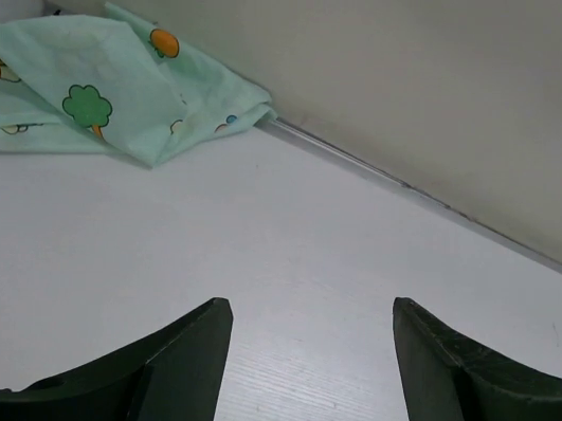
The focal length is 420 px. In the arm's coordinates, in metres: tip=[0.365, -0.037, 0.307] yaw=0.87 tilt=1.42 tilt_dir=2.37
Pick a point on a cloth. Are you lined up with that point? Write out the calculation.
Cloth: at (76, 84)
Going straight down, the gripper lands at: (176, 419)
Offset right in the picture ≈ -0.162 m
Offset up in the picture ≈ 0.307 m
Picture right, in the arm's axes = (cos(yaw), sin(yaw)) = (cos(0.87), sin(0.87)) = (0.645, 0.764)
Picture up, in the arm's axes = (-sin(yaw), cos(yaw)) = (-0.764, 0.645)
Move = offset right × picture right + offset up × picture up = -0.162 × (0.645, 0.764) + 0.307 × (-0.764, 0.645) = (-0.339, 0.074) m
Goal = tip + move = (0.365, -0.037) + (-0.339, 0.074) = (0.026, 0.037) m
Distance to move = √((-0.339)² + 0.074²) = 0.347 m
Lined up (within 0.02 m)? 0.347 ≥ 0.02, so no
